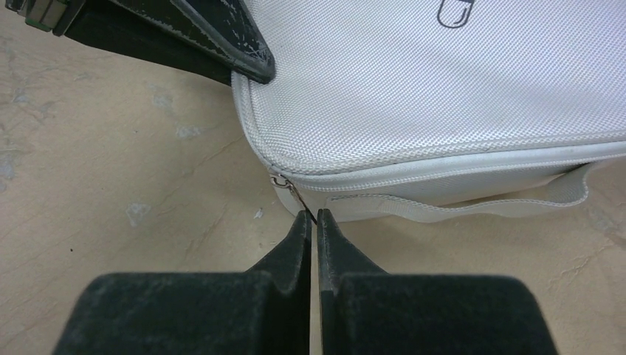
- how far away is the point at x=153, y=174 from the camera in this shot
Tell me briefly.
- Roughly 23.4 centimeters.
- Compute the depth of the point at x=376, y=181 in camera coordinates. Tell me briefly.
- It's 13.8 centimeters away.
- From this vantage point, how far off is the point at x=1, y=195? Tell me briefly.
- Roughly 22.6 centimeters from the viewpoint.
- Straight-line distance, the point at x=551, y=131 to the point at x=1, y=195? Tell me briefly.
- About 34.0 centimeters.
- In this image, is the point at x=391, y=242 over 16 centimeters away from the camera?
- Yes.
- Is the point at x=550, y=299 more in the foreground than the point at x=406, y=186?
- No.
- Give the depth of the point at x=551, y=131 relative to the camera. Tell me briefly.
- The point at x=551, y=131 sits about 13.7 centimeters away.
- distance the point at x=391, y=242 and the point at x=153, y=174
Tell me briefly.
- ~17.8 centimeters
